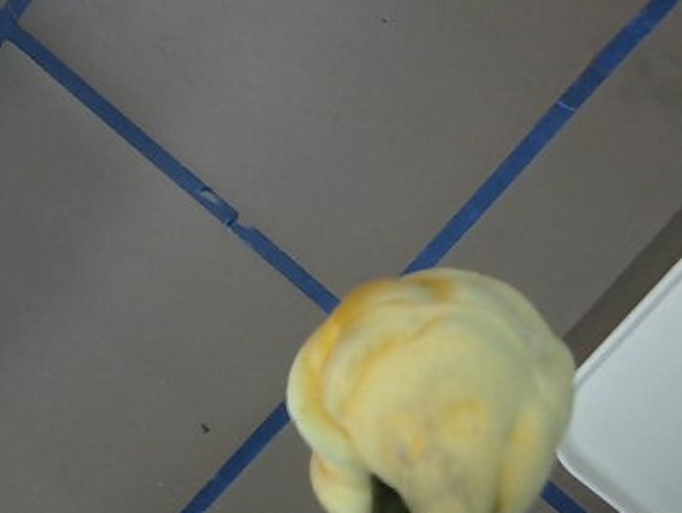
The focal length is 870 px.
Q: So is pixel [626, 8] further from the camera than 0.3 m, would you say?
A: Yes
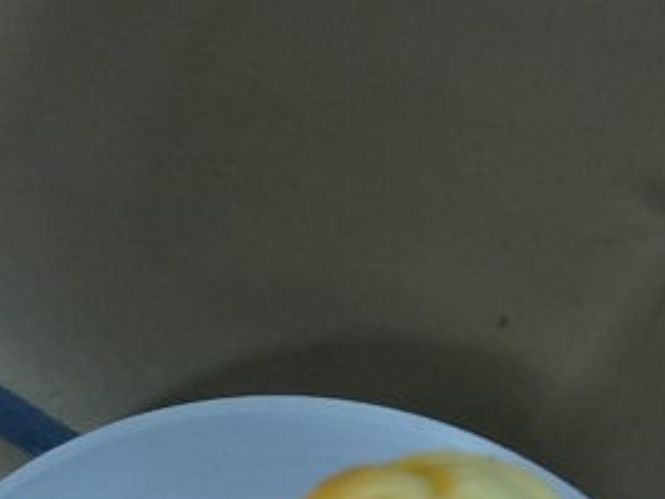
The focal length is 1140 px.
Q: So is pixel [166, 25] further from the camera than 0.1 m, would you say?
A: Yes
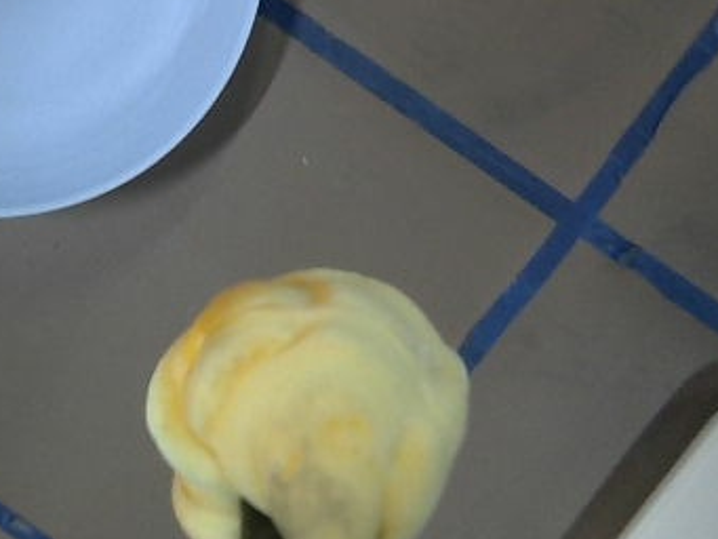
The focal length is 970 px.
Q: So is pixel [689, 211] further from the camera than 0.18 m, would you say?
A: Yes
